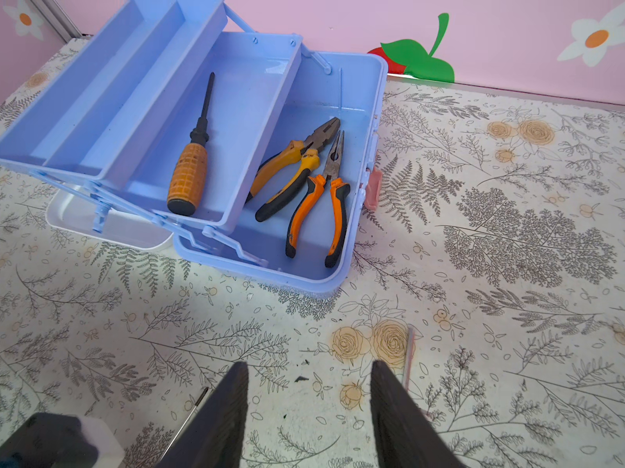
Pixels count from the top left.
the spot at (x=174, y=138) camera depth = 264 mm.
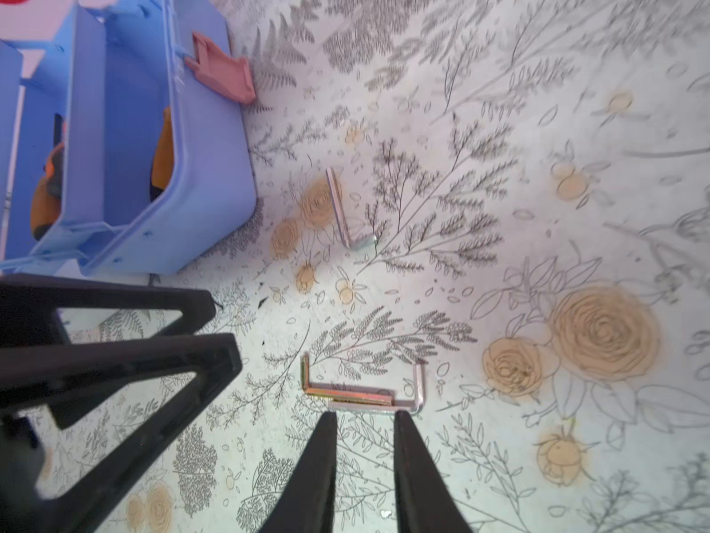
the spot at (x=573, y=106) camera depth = 148 mm.
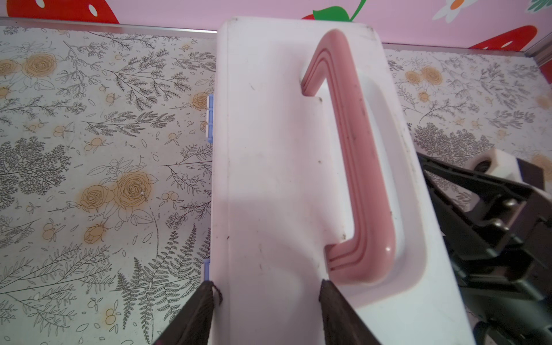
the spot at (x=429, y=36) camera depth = 382 mm.
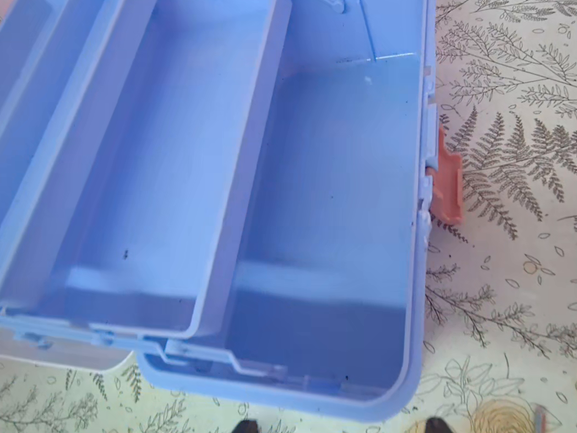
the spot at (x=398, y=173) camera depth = 268 mm.
